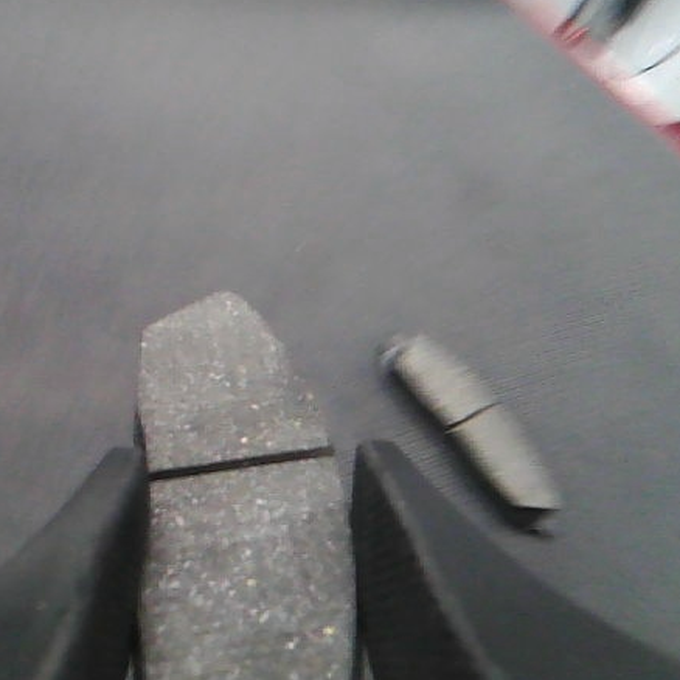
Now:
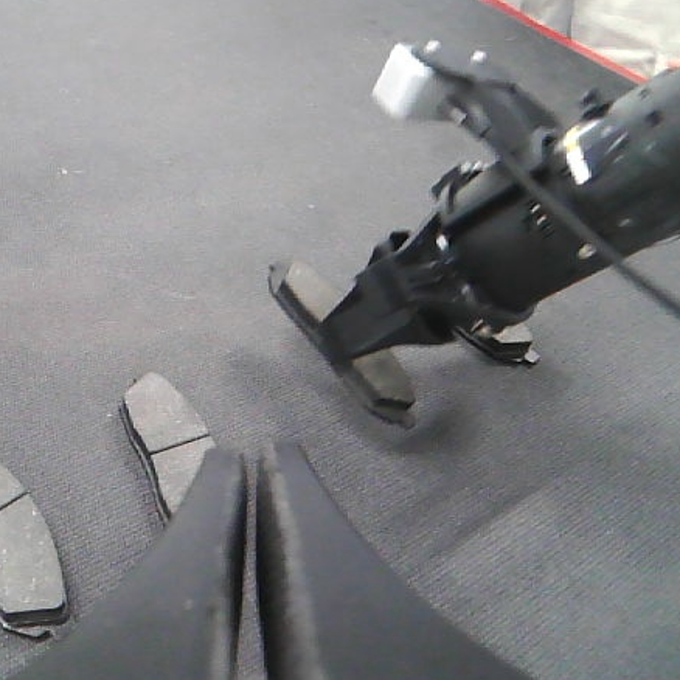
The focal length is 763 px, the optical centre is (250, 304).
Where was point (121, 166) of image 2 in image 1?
[66, 136]
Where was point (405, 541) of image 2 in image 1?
out of view
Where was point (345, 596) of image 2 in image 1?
on the gripper
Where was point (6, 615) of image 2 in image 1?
out of view
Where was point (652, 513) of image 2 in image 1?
out of view
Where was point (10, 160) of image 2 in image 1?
out of view
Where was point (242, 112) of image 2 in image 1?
[239, 90]
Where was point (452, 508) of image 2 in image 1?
out of view
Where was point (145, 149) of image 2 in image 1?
[103, 117]
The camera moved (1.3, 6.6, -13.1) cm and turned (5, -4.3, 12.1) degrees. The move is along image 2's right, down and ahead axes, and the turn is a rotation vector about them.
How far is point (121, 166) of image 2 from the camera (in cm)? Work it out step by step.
Same point in image 1: (66, 136)
Lens distortion: small
With the camera's turn undone = (66, 136) rotated by (-5, 4.3, -12.1) degrees = (104, 241)
Parallax in y = 241 - 166 = 75 px
Pixels from centre = 241 - 304 = -63 px
Depth = (focal length * move down - pixels from centre * move ahead) / parallax = (763 * 6.6 - (-63) * (-13.1)) / 75 = (5035.8 - 825.3) / 75 = 4210.5 / 75 = 56.1 cm
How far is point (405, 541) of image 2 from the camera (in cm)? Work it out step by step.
Same point in image 1: out of view, so can't triangulate
Estimated depth ~ 36.4 cm
